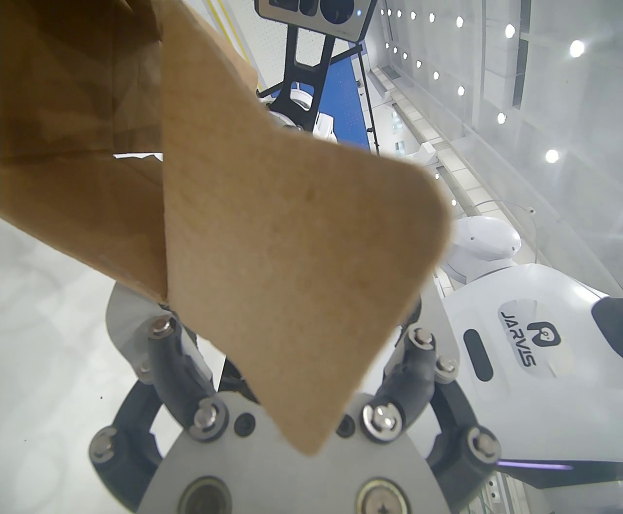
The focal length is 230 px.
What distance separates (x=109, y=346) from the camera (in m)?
0.247

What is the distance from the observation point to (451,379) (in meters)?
0.076

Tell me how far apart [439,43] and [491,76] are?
4.538ft

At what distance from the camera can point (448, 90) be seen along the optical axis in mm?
4377

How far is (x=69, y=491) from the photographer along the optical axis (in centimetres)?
17.4

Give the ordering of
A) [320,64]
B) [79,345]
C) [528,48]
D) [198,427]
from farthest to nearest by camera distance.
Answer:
1. [528,48]
2. [79,345]
3. [320,64]
4. [198,427]

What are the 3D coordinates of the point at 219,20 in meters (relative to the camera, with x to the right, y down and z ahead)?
(-0.754, -2.321, 2.076)

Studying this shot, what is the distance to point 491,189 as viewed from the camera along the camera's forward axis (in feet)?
13.539

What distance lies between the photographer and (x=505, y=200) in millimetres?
3912

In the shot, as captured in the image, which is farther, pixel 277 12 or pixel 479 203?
pixel 479 203

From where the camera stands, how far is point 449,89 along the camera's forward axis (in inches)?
170.04

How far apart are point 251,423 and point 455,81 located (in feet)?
19.943

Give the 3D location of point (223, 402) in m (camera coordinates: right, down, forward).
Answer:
(-0.019, 0.036, 0.059)

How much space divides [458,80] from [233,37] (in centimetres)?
415.6

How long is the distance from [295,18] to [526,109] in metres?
4.899

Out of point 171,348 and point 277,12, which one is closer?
point 171,348

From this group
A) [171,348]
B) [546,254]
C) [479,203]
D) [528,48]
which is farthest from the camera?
[479,203]

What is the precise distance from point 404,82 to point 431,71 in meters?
0.759

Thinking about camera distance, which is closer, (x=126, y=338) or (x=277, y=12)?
(x=126, y=338)

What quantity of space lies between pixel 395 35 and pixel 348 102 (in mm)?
4275

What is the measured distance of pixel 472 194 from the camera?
4.337 meters

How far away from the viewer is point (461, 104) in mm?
4221

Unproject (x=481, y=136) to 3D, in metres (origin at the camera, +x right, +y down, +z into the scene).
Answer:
(3.390, -2.315, 4.086)
